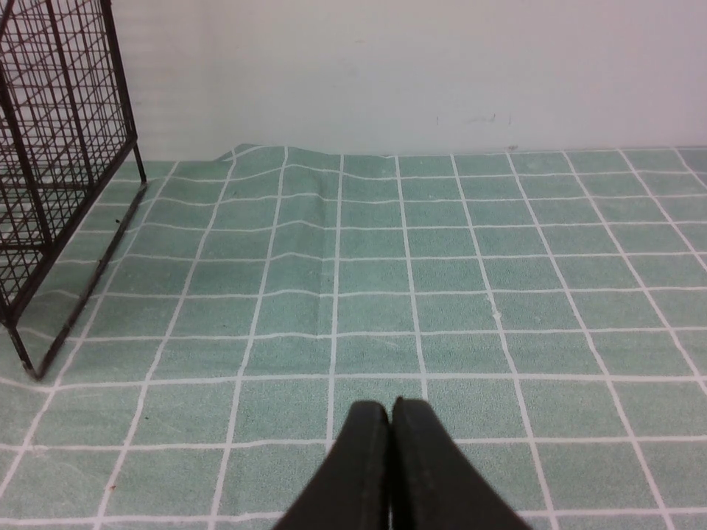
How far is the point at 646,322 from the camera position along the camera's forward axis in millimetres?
395

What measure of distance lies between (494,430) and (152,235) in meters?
0.28

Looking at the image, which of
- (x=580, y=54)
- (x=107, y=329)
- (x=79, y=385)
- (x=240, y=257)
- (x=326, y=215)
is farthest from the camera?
(x=580, y=54)

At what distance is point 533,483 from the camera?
29.4 cm

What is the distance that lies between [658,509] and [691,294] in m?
0.38

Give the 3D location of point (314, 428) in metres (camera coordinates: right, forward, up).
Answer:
(-0.019, 0.319, -0.078)

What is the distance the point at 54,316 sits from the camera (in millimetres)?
389

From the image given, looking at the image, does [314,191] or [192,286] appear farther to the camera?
[314,191]

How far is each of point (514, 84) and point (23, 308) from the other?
415 millimetres

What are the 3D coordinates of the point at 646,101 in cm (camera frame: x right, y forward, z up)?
(25.1, 57.5, 14.0)

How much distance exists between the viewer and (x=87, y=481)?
29.2 cm

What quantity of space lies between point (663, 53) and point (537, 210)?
0.590 feet

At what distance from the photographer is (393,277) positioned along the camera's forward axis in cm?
42.9

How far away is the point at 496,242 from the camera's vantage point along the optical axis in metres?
0.47

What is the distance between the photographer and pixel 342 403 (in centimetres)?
33.3

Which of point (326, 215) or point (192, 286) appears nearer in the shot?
point (192, 286)

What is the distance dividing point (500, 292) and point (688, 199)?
0.21m

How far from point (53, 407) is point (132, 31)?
1.051 ft

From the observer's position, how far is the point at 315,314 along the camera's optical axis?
395mm

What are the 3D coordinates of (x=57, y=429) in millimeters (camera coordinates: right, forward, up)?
(-140, 317, -78)

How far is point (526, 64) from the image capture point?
55.3 cm

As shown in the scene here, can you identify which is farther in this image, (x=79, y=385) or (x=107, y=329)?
(x=107, y=329)

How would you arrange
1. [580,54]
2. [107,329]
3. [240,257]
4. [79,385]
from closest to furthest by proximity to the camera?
[79,385] → [107,329] → [240,257] → [580,54]
